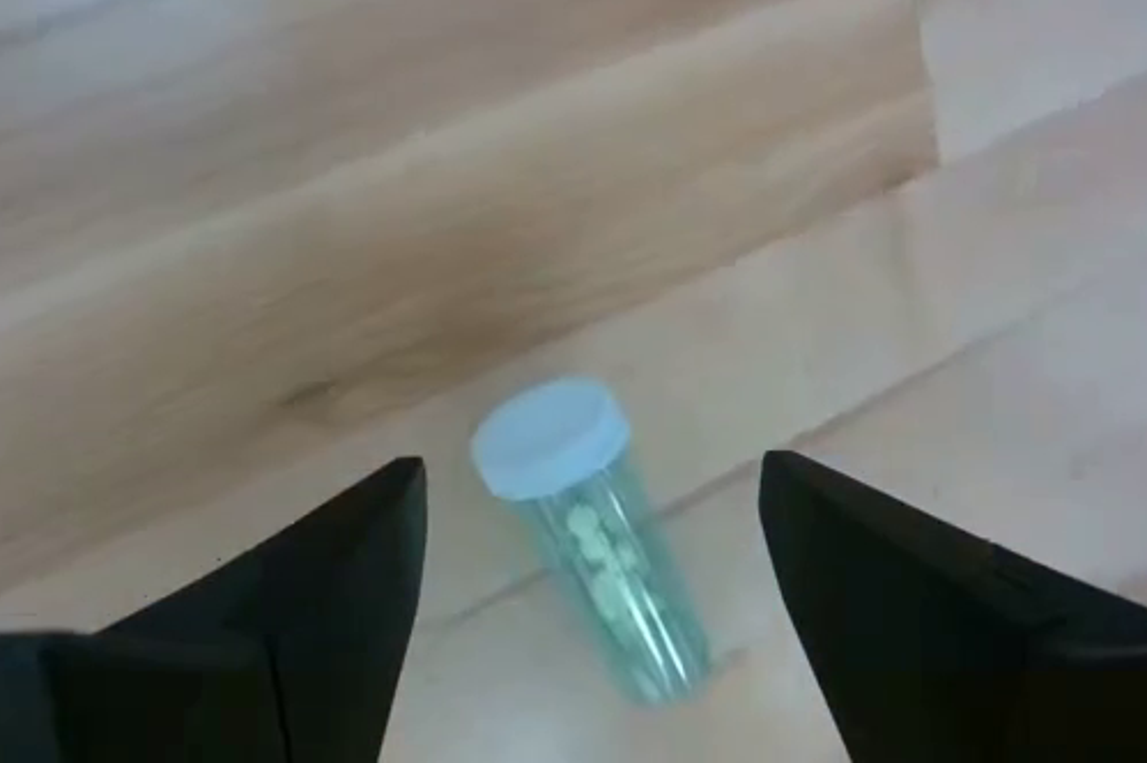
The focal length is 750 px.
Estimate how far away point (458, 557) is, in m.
0.149
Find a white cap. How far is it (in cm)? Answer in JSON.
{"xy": [552, 437], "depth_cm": 14.7}
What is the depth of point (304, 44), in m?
0.122
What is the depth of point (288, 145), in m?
0.124
